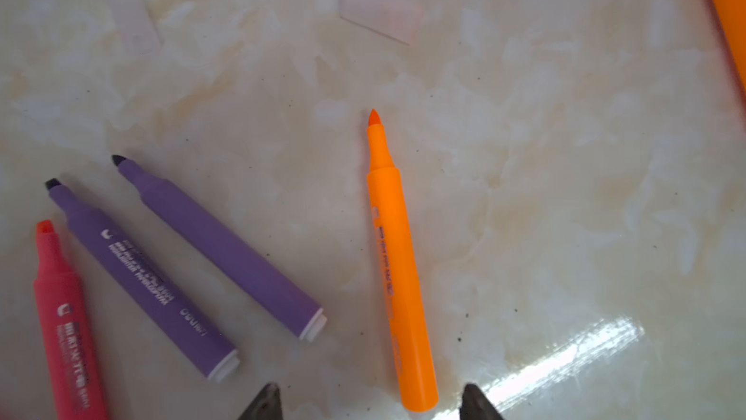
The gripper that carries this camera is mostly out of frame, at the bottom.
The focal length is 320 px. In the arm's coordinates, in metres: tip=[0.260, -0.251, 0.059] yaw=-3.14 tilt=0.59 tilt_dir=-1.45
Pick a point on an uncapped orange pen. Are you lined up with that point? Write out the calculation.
Uncapped orange pen: at (393, 271)
Where the gripper would land: (374, 355)
Offset right in the picture ≈ 0.008 m
Offset up in the picture ≈ 0.035 m
Picture right, in the arm's axes = (cos(yaw), sin(yaw)) = (cos(-3.14), sin(-3.14)) = (-1.000, -0.002)
Picture up, in the arm's axes = (-sin(yaw), cos(yaw)) = (0.002, -1.000)
Move = offset right × picture right + offset up × picture up = 0.008 × (-1.000, -0.002) + 0.035 × (0.002, -1.000) = (-0.008, -0.035) m
New position = tip + move = (0.260, -0.251) + (-0.008, -0.035) = (0.252, -0.286) m
Length of the move = √((-0.008)² + (-0.035)²) = 0.036 m
Lined up (within 0.02 m)? 0.036 ≥ 0.02, so no
